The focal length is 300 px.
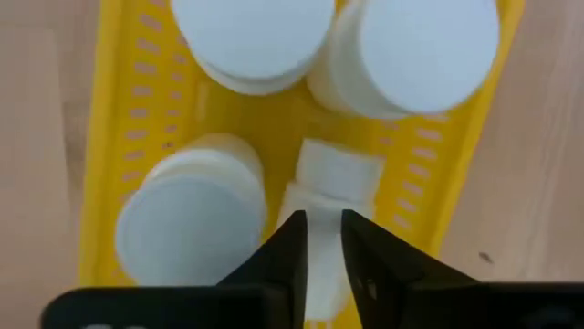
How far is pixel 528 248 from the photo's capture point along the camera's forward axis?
0.602 ft

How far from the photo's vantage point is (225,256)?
86 mm

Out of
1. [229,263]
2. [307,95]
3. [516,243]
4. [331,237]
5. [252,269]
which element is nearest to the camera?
[252,269]

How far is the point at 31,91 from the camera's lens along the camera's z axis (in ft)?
0.449

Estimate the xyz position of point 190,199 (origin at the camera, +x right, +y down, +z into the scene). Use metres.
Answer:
(-0.029, 0.009, 0.081)

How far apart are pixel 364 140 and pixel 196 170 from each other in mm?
96

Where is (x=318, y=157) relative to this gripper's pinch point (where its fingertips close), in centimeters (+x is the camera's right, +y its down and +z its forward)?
(-0.1, -2.3, 0.3)

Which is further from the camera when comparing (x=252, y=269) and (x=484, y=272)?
(x=484, y=272)

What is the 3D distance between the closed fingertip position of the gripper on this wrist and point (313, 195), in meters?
0.009

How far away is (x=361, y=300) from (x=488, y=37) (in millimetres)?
78

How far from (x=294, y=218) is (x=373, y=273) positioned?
3.1cm

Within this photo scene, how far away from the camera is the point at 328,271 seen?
11.0 cm

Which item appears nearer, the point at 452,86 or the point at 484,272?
the point at 452,86

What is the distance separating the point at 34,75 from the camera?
0.136 meters

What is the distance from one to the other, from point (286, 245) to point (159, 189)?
38 mm

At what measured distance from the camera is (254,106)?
5.73 inches

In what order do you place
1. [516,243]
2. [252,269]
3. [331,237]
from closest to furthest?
[252,269], [331,237], [516,243]

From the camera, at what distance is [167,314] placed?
3.6cm

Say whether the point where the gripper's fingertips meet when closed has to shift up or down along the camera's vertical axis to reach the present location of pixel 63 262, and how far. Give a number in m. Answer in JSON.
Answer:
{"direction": "down", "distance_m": 0.031}

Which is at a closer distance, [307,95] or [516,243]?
[307,95]

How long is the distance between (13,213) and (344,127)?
17.2 centimetres

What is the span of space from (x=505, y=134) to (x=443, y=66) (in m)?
0.121

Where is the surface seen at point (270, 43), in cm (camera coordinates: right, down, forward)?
(-0.6, -3.2, 7.6)

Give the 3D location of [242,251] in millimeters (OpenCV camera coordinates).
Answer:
(-15, 24, 86)

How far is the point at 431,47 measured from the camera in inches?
2.98

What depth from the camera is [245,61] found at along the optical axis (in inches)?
3.00

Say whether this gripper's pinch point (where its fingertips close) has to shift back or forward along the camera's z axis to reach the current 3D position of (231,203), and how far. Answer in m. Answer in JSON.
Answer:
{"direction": "back", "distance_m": 0.027}
